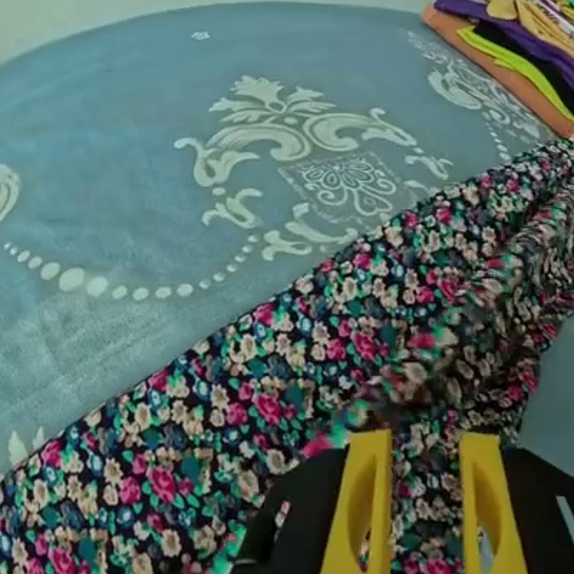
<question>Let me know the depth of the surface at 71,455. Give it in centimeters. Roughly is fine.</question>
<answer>It's about 23 cm away.</answer>
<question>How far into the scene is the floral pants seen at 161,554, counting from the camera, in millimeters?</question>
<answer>Roughly 202 mm from the viewpoint.</answer>
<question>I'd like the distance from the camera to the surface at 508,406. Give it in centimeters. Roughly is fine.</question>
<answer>That's 25 cm.</answer>
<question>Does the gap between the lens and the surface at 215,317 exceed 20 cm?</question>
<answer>yep</answer>
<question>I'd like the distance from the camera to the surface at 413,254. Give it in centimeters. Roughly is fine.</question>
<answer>I'd say 35 cm.</answer>
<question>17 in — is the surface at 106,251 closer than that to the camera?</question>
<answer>yep</answer>
